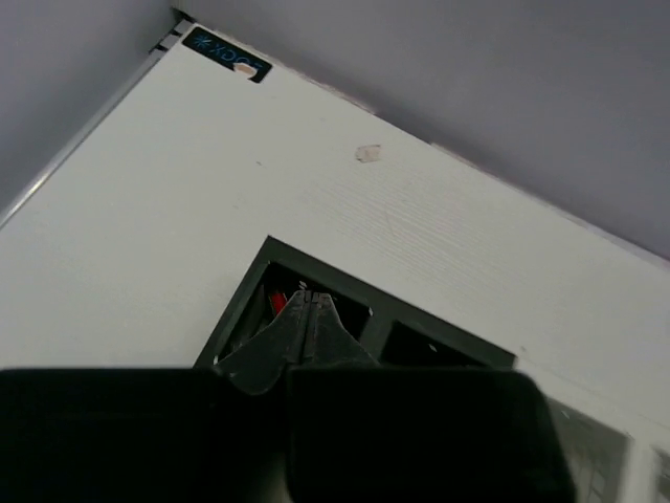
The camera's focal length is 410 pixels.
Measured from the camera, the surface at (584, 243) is 46.1 centimeters away.
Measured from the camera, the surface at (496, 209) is 46.3 centimeters away.
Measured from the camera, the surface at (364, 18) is 40.5 centimeters away.
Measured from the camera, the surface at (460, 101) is 43.4 centimeters away.
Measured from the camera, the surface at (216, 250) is 40.9 centimeters away.
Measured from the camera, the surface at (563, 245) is 45.7 centimeters away.
